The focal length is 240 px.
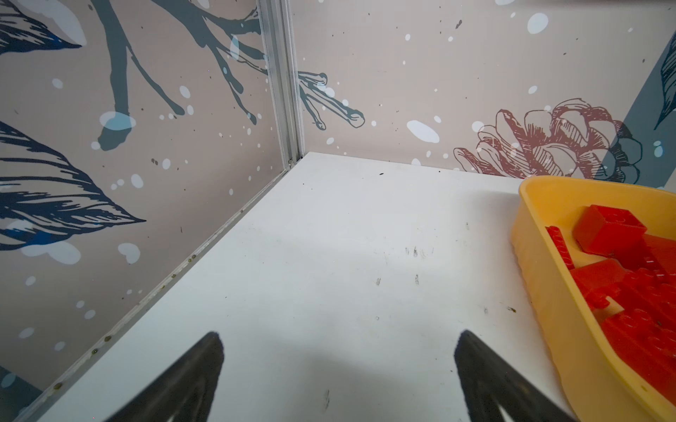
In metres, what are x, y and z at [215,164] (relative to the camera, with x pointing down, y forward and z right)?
(-0.059, 0.363, -0.185)

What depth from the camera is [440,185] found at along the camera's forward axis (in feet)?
1.271

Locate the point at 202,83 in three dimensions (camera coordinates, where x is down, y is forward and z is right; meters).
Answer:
(-0.155, 0.322, -0.182)

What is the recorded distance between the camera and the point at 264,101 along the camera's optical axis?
1.465ft

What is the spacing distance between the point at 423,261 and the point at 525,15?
14.10 inches

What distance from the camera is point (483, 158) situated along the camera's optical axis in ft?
1.429

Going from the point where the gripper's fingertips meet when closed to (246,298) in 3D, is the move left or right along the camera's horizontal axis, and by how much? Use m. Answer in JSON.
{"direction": "left", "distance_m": 0.088}

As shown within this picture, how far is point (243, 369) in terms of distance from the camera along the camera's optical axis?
185 millimetres

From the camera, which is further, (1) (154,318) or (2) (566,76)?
(2) (566,76)

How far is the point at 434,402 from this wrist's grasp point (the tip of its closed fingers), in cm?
12.5

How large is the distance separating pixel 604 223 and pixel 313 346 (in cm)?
30.6

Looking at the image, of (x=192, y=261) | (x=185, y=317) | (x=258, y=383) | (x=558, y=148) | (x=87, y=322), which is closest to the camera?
(x=258, y=383)

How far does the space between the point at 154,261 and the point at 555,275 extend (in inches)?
16.19

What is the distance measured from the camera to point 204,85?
1.070ft

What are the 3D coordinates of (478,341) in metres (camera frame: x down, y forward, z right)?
(0.045, 0.084, 0.050)

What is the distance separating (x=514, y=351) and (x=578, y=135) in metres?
0.375

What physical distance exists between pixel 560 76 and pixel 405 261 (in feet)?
1.183

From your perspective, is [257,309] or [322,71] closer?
[257,309]

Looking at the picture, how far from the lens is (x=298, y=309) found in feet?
0.731

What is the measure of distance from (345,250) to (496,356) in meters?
0.207

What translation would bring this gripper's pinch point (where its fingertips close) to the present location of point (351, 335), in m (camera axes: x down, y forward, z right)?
(0.053, 0.108, 0.013)

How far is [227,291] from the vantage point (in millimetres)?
241

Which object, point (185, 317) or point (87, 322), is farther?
point (87, 322)

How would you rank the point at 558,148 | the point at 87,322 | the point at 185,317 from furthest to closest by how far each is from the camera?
the point at 558,148 > the point at 87,322 > the point at 185,317

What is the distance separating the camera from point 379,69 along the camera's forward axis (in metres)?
0.421

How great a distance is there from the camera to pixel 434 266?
25.6 cm

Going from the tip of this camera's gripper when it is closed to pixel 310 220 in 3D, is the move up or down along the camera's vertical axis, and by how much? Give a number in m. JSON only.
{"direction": "up", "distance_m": 0.032}
